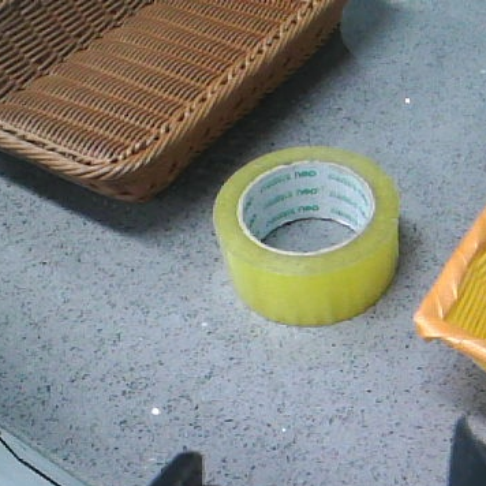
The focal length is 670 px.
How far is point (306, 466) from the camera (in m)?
0.35
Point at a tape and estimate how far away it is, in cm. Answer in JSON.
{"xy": [318, 287], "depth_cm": 37.7}
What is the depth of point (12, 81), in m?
0.55
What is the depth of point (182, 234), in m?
0.46
